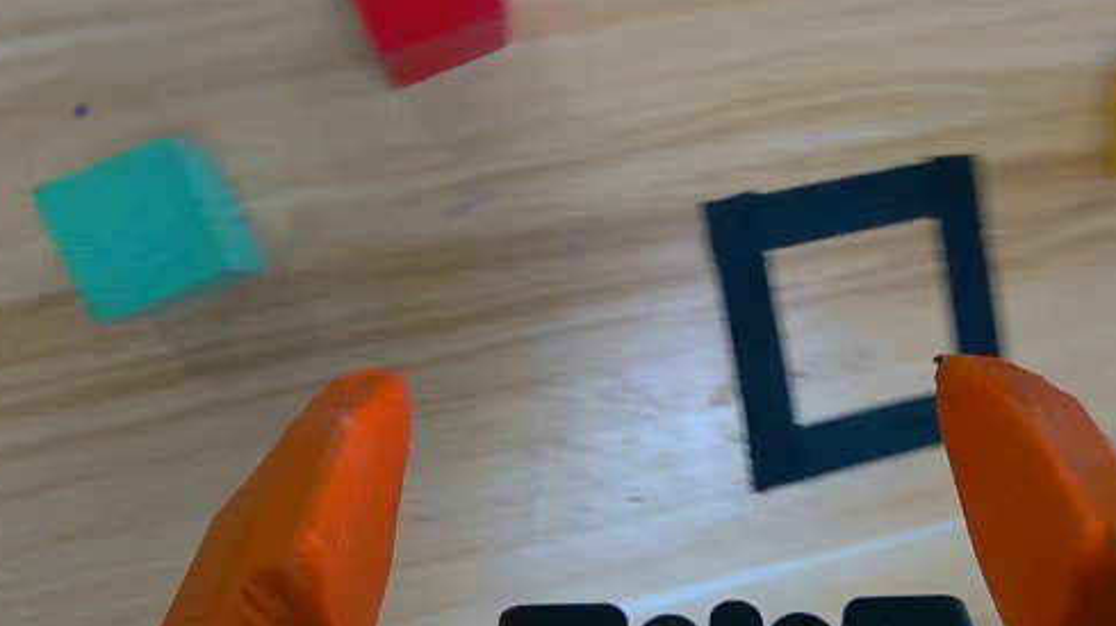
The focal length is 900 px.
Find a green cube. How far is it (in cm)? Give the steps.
Location: (149, 231)
Endpoints: (120, 154), (178, 298)
Size in the image = sqrt((178 - 120)**2 + (298 - 154)**2) = 155 px
Real size ~ 4.2 cm
Distance = focal length * real size / size in the image = 900 * 4.2 / 155 = 24.4 cm
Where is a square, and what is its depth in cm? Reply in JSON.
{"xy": [750, 226], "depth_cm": 30.9}
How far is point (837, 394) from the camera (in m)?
0.318
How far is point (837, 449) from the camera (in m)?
0.319
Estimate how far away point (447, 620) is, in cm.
30.4
